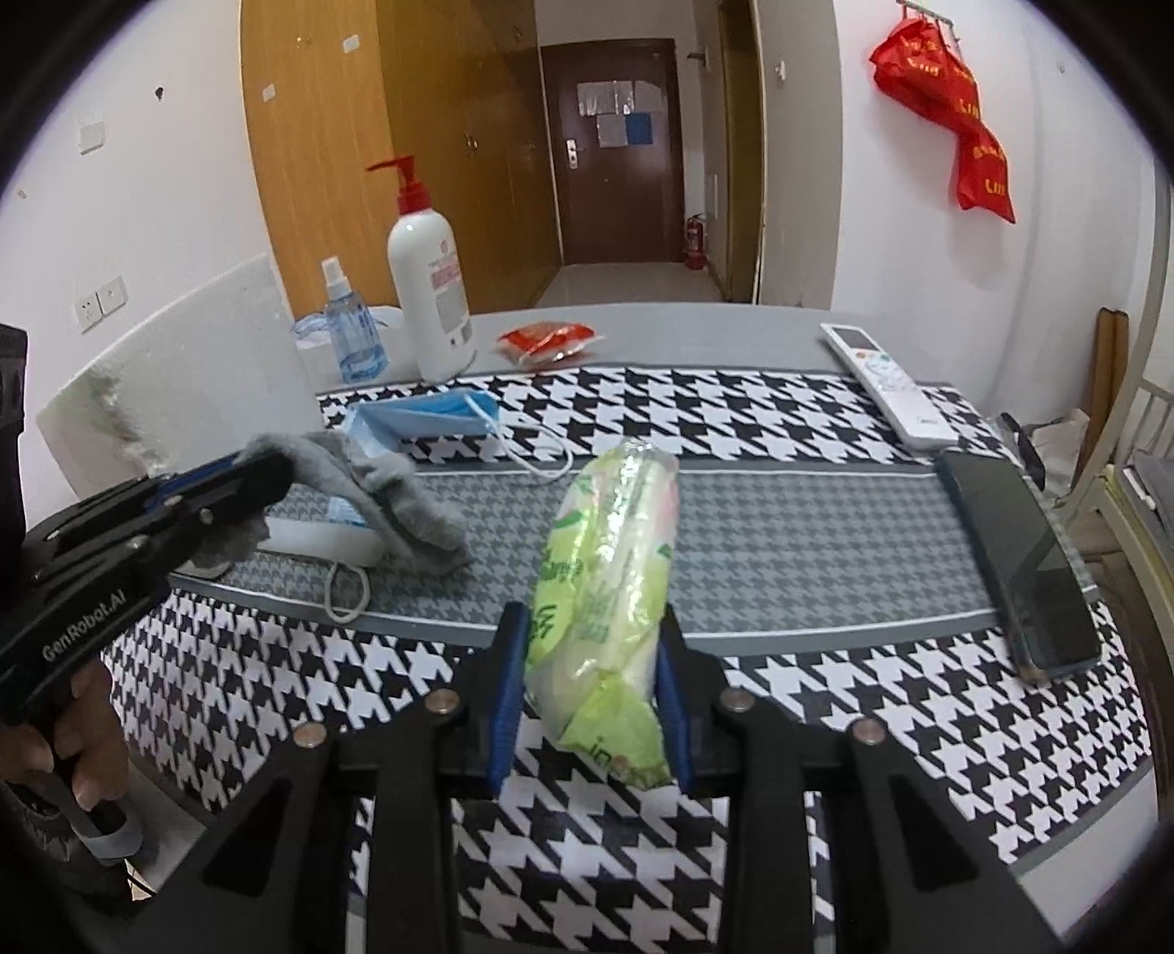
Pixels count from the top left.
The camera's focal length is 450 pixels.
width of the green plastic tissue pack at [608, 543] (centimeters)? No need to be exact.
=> Roughly 3 cm
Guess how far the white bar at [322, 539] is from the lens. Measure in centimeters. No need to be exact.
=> Roughly 22 cm
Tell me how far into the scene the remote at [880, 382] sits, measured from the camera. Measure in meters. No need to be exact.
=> Roughly 0.27 m
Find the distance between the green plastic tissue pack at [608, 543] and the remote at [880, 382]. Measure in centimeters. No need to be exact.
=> Roughly 29 cm
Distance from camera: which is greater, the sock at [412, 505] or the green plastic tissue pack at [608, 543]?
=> The sock
